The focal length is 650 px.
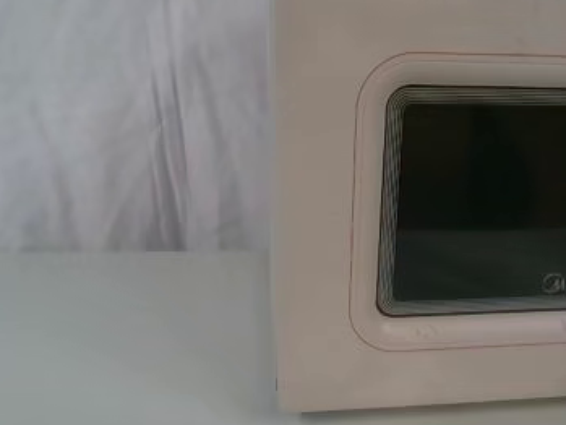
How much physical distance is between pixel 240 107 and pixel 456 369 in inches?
15.66

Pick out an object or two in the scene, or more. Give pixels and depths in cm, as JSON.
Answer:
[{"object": "microwave door", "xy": [321, 185], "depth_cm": 31.6}]

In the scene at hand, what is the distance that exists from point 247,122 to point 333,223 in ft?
1.230

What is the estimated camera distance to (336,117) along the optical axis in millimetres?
304

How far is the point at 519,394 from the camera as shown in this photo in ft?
1.215

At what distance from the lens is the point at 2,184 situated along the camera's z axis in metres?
0.703

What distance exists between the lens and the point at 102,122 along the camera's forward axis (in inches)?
26.89

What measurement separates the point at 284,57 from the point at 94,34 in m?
0.420

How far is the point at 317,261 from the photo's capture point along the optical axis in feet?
1.087

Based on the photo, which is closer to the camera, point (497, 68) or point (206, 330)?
point (497, 68)

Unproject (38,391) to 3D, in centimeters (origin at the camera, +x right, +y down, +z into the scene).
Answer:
(-15.9, 11.8, 43.5)

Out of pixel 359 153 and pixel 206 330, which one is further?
pixel 206 330

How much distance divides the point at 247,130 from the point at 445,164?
38.5cm

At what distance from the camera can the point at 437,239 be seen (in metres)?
0.338

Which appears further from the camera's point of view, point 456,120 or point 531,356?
point 531,356

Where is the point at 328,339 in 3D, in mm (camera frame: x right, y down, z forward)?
(25, 70, 350)

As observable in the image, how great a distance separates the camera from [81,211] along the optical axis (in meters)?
0.712

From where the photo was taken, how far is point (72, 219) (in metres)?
0.714
